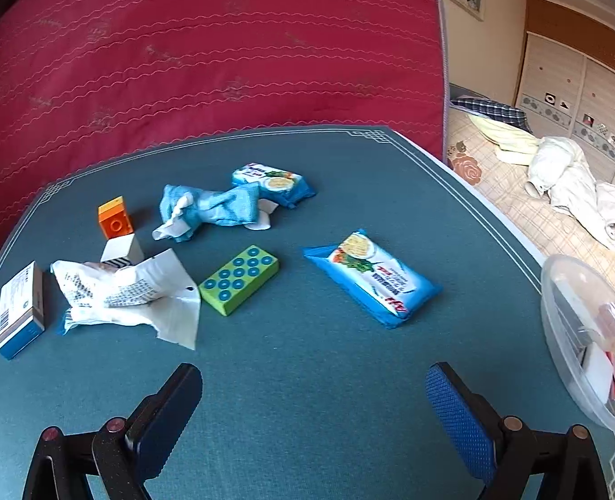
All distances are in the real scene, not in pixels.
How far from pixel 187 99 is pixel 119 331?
0.528m

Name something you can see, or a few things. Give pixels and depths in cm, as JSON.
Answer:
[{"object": "orange block", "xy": [115, 218], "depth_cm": 24.6}, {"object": "twisted blue wrapper", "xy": [211, 210], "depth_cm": 25.1}, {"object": "crumpled white wrapper", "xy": [125, 293], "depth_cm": 15.2}, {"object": "green studded block", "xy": [239, 280], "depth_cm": 20.2}]

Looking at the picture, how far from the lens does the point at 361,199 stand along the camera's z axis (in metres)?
0.322

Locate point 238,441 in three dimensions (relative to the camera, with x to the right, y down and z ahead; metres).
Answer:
(-0.041, 0.109, 0.129)

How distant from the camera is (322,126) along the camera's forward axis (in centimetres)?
52.9

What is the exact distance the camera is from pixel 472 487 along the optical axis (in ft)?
0.326

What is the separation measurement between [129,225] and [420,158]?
0.453 m

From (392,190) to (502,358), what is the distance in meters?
0.243

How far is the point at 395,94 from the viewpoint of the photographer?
65.1cm

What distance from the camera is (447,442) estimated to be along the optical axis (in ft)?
0.413

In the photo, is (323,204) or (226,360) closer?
(226,360)

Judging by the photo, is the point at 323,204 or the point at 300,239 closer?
the point at 300,239

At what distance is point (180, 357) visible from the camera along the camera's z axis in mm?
167

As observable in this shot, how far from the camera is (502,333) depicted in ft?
0.619

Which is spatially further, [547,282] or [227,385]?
[547,282]

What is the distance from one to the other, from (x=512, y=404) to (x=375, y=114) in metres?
0.703

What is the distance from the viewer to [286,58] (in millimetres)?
533

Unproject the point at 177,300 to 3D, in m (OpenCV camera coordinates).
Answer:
(-0.099, 0.036, 0.193)
